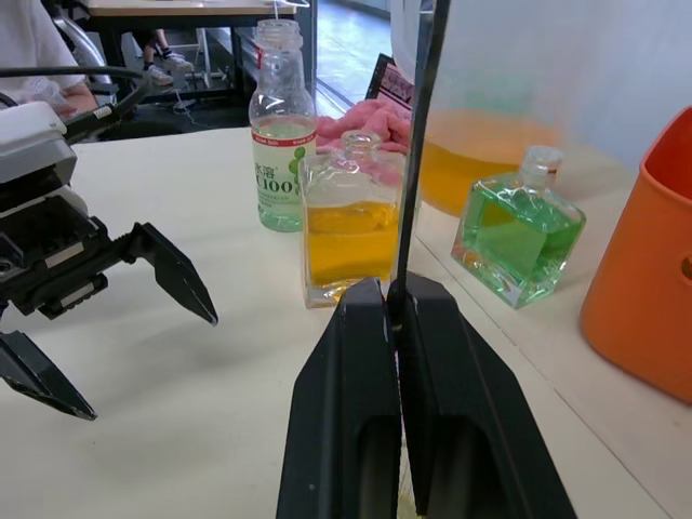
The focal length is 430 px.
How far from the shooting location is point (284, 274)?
40.0 centimetres

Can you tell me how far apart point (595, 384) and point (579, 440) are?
2.21 inches

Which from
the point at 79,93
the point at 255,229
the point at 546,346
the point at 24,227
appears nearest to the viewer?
the point at 24,227

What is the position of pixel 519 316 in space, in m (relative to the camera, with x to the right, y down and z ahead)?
(0.155, 0.053, 0.375)

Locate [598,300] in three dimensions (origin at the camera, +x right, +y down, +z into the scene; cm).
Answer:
(19.7, 3.3, 32.7)

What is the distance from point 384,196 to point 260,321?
0.143m

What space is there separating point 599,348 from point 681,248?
4.29 inches

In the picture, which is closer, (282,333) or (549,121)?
(282,333)

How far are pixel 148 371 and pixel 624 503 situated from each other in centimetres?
32.1

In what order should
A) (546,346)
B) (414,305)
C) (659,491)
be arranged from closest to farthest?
(414,305) < (659,491) < (546,346)

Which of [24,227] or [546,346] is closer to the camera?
[24,227]

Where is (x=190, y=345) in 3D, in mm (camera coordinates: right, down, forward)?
(-118, 68, 324)

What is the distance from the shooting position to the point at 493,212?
38.2cm

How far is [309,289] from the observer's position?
359 millimetres

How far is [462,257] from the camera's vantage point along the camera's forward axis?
42.5 cm

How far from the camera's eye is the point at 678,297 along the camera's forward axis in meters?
0.274

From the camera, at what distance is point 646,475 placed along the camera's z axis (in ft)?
0.873

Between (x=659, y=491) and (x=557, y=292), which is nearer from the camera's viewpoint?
(x=659, y=491)

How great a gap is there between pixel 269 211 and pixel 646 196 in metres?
0.325

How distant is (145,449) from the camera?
10.19 inches

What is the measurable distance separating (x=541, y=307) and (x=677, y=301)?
0.389 feet

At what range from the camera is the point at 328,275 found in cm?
35.6

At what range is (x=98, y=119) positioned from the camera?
20.1 centimetres
